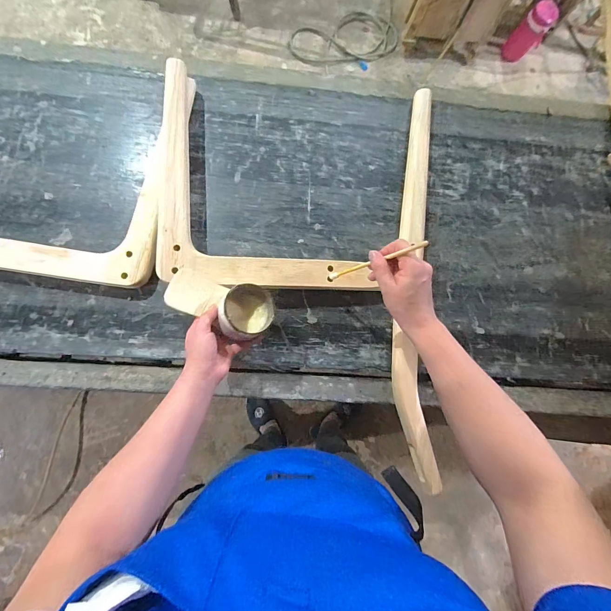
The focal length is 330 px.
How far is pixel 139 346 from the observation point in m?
0.59

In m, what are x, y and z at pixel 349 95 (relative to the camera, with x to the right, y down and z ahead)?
(0.092, -0.433, 0.674)

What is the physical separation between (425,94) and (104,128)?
64.3cm

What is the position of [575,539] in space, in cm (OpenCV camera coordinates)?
(21.5, 18.6, 26.0)

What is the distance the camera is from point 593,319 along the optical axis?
0.66m

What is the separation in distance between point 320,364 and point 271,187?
0.36 meters

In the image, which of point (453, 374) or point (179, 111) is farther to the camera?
point (179, 111)

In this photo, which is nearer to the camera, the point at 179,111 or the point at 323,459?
the point at 323,459

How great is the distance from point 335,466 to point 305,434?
837 millimetres

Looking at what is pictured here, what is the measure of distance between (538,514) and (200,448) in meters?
1.15

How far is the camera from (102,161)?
0.63 metres

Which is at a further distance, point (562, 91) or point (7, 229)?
point (562, 91)

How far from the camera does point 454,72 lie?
1.52 metres

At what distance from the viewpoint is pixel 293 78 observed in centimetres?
69.6

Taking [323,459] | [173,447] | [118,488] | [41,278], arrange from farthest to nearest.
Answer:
[41,278], [323,459], [173,447], [118,488]

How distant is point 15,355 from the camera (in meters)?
0.57

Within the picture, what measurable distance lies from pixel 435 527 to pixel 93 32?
252.7 centimetres

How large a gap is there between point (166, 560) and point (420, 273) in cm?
36.1

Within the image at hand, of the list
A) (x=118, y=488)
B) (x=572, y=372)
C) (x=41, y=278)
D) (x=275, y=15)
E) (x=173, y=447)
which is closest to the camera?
(x=118, y=488)

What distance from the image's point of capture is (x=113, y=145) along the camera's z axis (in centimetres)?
64.3

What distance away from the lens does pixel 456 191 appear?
675 mm

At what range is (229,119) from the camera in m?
0.66

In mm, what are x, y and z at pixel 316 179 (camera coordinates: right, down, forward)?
(22, -254, 658)
